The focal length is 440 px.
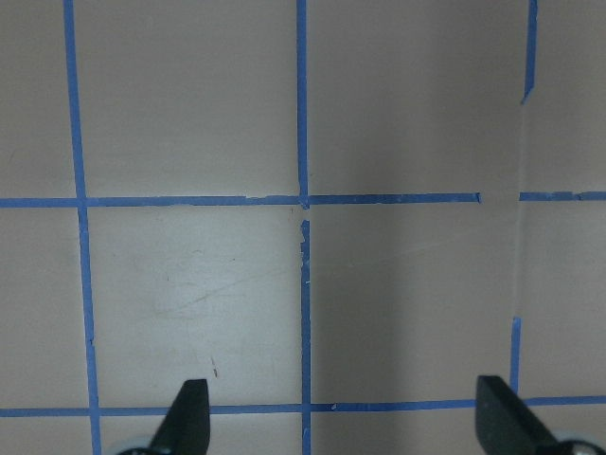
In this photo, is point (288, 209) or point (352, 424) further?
point (352, 424)

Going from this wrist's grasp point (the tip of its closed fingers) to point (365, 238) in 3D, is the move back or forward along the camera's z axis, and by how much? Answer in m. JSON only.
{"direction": "forward", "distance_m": 0.322}

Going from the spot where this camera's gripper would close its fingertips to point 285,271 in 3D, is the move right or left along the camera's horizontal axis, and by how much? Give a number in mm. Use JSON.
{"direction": "left", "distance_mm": 35}

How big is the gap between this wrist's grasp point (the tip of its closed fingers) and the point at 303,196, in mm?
329

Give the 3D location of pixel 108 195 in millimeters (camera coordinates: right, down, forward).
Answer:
(-211, -36, 470)

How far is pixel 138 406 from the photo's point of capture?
49.8cm

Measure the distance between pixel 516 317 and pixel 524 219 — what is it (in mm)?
111

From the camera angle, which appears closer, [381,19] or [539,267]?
[381,19]

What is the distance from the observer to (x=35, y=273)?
47.7 centimetres

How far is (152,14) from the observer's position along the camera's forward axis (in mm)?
449

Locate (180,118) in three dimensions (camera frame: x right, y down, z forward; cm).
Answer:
(-13.2, -11.6, 46.2)

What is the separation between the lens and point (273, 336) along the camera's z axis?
0.493 metres

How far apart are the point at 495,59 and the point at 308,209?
253 millimetres

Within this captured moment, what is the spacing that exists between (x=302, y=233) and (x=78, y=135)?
0.258 m

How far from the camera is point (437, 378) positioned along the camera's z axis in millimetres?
503

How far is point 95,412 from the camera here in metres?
0.498

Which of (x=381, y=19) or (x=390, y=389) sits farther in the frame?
(x=390, y=389)

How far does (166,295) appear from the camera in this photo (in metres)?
0.484

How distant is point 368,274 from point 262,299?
0.121 m

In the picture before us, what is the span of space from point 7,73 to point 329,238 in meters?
0.377

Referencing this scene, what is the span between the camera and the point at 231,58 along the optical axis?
456 mm

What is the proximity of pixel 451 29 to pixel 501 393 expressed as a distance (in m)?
0.428

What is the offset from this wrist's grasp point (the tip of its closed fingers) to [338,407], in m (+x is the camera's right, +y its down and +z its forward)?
(0.025, 0.147, 0.344)

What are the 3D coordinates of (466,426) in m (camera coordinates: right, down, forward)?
(0.187, 0.229, 0.510)

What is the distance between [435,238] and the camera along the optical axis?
19.04 inches
